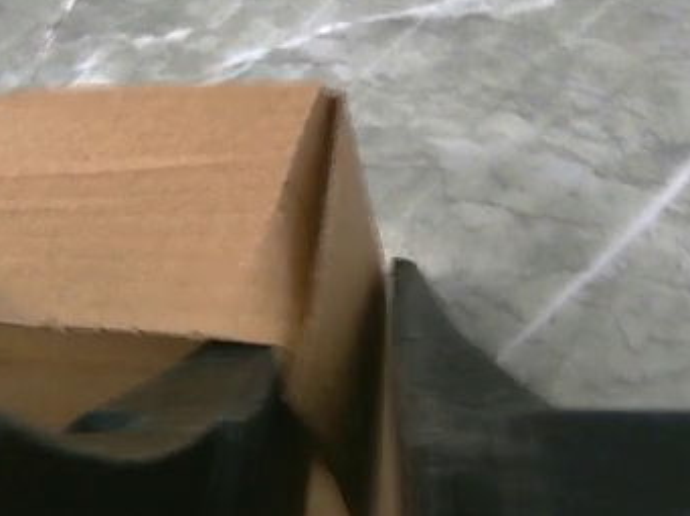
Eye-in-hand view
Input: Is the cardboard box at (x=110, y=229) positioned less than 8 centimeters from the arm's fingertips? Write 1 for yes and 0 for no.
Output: 1
